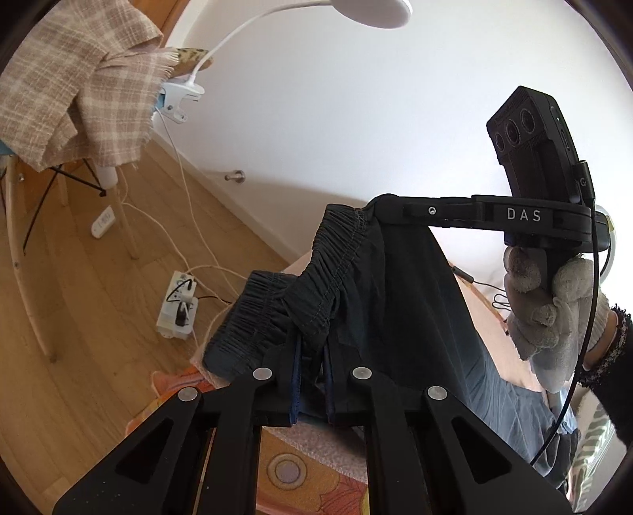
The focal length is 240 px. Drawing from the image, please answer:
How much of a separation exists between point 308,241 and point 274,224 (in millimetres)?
138

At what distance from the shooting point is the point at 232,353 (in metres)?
0.132

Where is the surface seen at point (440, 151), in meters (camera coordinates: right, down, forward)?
(0.325, -0.284, 0.518)

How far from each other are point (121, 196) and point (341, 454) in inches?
35.49

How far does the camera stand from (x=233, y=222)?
834 mm

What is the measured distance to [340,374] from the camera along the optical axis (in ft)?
0.255

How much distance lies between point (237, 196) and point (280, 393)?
34.28 inches

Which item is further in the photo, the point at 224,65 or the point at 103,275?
the point at 224,65

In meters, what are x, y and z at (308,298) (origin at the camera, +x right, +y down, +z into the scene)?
(-0.002, 0.016, 0.111)

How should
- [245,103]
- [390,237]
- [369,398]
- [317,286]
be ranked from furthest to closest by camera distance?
[245,103] > [390,237] > [317,286] > [369,398]

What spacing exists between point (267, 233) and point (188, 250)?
292 millimetres

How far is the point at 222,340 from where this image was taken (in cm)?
13.5

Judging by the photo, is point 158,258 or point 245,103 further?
point 245,103

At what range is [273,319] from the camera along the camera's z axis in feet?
0.516

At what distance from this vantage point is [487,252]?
0.547 metres

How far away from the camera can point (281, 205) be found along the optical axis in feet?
2.557

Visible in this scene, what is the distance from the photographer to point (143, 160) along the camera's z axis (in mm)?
804
